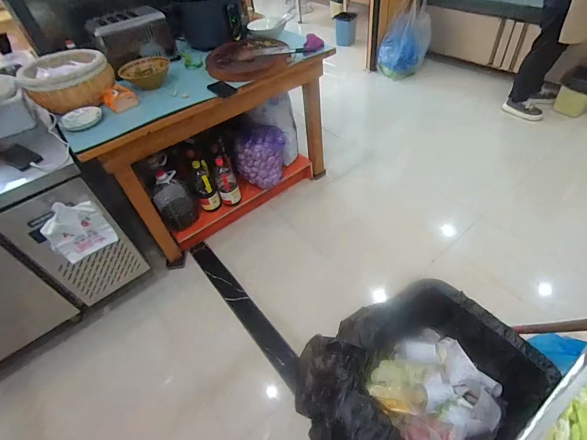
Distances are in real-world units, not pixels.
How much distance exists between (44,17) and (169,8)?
2.135 ft

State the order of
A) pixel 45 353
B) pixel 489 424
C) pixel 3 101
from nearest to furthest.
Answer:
pixel 489 424 → pixel 3 101 → pixel 45 353

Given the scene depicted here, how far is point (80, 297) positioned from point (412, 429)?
55.45 inches

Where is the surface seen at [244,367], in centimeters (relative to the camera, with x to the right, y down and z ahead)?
(-20.2, 61.2, 142.6)

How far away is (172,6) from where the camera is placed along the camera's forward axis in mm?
1610

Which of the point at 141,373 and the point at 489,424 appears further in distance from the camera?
the point at 141,373

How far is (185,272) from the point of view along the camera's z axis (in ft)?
5.941

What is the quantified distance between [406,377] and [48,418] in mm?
1565

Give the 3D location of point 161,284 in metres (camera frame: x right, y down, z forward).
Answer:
(-0.688, 0.336, 1.794)

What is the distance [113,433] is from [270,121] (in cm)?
172.6

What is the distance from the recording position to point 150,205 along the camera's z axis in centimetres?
161.0

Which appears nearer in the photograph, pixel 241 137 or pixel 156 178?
pixel 156 178

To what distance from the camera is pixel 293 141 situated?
80.53 inches

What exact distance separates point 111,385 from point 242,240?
0.920 metres

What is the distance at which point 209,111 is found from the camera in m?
1.428

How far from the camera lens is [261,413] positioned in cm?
131.3

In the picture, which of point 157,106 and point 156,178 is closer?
point 157,106

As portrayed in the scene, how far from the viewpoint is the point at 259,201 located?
2132 mm

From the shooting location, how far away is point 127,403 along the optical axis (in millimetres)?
1607

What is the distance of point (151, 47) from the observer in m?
1.681

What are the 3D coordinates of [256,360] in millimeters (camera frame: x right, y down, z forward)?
(-151, 582, 1421)

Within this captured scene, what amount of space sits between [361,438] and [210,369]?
93.4 cm

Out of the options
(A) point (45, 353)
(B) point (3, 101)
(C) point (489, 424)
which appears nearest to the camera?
(C) point (489, 424)
